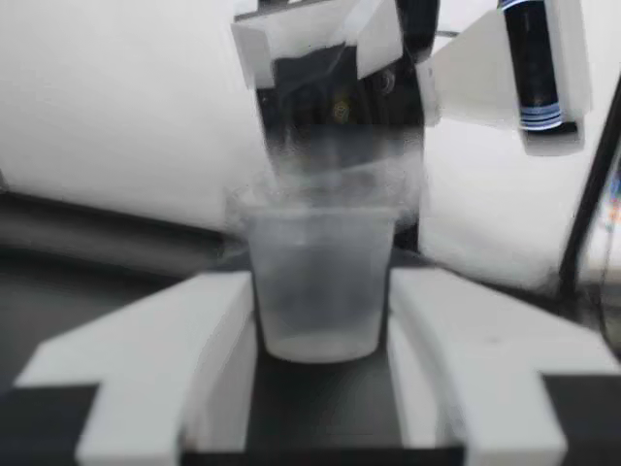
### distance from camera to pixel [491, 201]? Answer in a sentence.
Seen from the camera, pixel [491, 201] lies at a depth of 778 millimeters.

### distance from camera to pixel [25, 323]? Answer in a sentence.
Seen from the camera, pixel [25, 323] lies at a depth of 450 millimeters.

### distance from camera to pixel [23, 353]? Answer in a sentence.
Seen from the camera, pixel [23, 353] lies at a depth of 421 millimeters.

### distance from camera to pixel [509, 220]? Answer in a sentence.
Seen from the camera, pixel [509, 220] lies at a depth of 784 millimeters.

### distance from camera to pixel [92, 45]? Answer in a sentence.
Seen from the camera, pixel [92, 45] lies at a depth of 744 millimeters.

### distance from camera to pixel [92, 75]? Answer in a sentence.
Seen from the camera, pixel [92, 75] lies at a depth of 759 millimeters.

